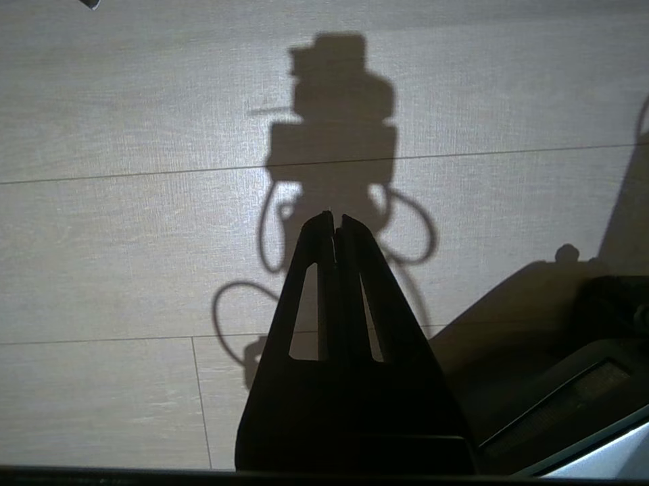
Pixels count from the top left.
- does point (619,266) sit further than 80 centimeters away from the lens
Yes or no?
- No
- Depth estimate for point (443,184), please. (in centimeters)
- About 48.7 centimeters
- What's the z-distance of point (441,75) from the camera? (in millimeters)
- About 456 millimeters
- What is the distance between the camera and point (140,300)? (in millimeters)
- About 510 millimeters
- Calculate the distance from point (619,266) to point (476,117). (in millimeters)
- About 243 millimeters
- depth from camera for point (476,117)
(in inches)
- About 18.5 inches
